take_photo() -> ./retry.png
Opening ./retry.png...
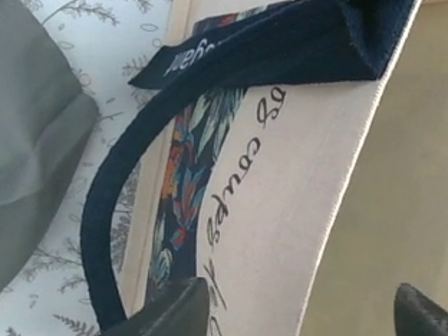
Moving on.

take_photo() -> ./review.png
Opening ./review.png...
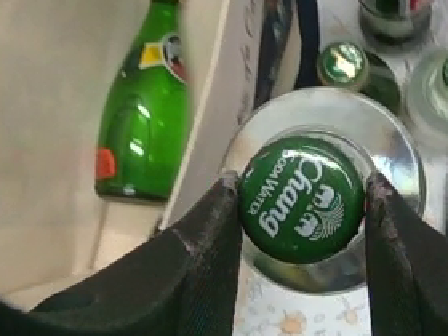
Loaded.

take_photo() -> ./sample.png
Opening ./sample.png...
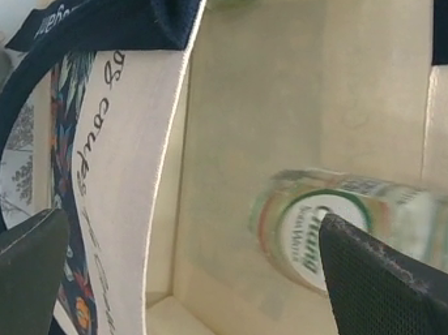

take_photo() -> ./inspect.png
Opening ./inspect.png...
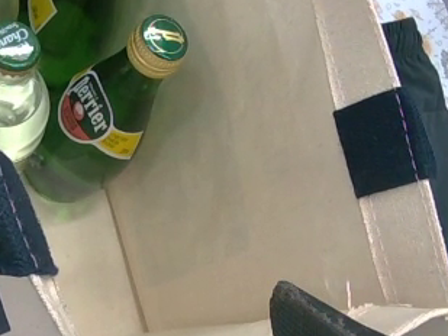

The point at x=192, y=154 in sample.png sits eighteen inches from the camera.
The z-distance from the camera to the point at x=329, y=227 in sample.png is five inches.
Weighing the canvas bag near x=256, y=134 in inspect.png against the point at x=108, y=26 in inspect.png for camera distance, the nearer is the canvas bag near x=256, y=134 in inspect.png.
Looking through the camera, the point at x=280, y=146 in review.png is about five inches away.
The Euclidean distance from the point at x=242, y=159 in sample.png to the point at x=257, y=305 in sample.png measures four inches.
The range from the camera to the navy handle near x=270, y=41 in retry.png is eight inches.
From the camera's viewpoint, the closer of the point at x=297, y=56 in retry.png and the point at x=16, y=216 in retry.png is the point at x=297, y=56 in retry.png.
